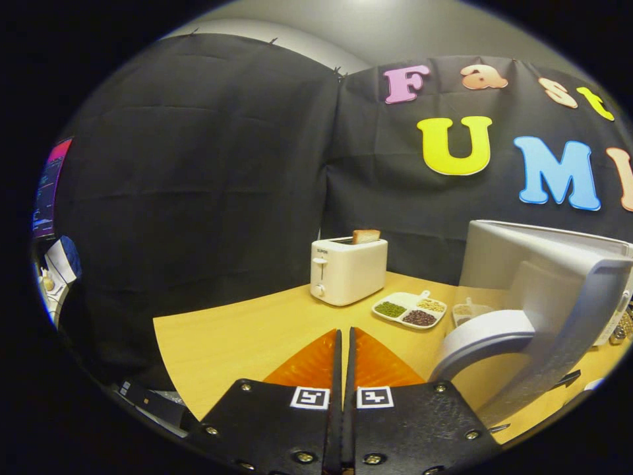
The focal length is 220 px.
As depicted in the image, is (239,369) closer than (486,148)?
Yes

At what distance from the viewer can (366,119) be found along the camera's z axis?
859 mm

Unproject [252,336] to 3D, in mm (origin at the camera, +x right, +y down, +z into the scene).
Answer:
(-125, 206, 350)

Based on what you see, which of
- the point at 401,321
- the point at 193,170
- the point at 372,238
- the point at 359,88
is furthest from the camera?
the point at 359,88

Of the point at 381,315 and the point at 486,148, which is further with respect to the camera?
the point at 486,148

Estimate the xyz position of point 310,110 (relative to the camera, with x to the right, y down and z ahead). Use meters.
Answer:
(-0.055, -0.672, 0.840)

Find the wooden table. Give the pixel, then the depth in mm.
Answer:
[239,337], 344 mm

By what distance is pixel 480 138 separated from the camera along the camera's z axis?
540mm

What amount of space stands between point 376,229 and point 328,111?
0.705m

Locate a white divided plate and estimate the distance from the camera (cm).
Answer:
(409, 310), 40.5 cm

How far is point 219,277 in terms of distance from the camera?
72.1 centimetres

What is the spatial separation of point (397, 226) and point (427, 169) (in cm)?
28.0

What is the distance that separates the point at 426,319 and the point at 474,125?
2.636ft

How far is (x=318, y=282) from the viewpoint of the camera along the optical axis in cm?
48.1

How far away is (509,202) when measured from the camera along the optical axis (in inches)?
19.19

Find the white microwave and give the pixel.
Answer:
(622, 290)

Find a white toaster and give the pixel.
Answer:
[347,268]

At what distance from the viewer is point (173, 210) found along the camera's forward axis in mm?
595

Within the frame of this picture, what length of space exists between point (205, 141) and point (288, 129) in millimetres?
353

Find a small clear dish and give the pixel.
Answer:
(467, 310)

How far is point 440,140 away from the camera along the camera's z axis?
651 millimetres

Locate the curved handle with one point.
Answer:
[487, 335]

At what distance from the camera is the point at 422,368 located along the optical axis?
0.232 meters
